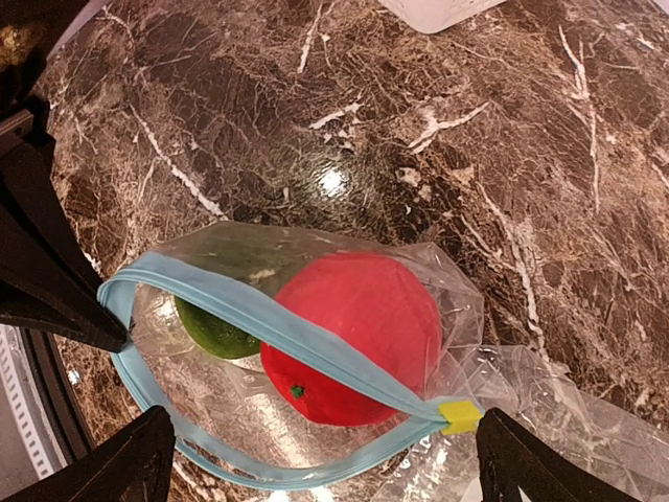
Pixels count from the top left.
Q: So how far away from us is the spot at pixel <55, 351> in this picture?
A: 26.1 centimeters.
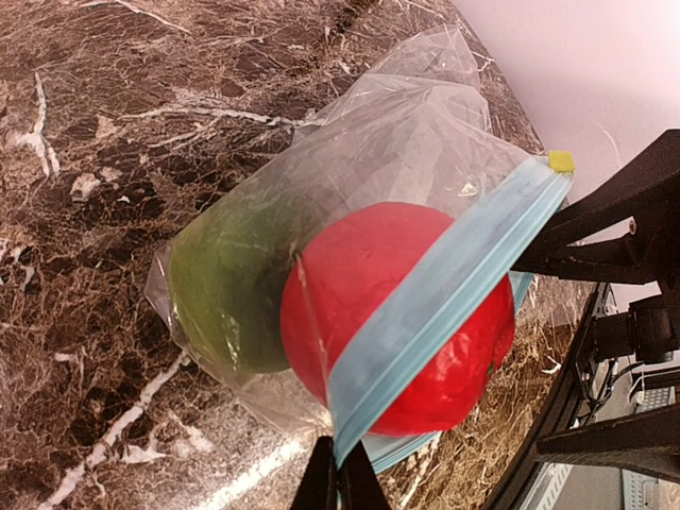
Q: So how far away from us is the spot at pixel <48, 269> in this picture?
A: 13.1 centimeters.
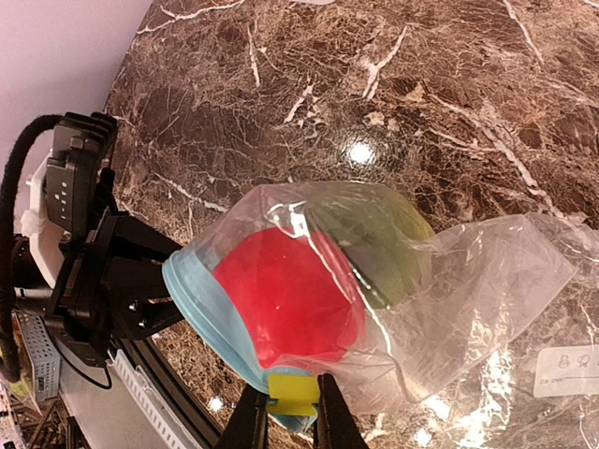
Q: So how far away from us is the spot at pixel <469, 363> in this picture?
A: 17.0 centimeters.
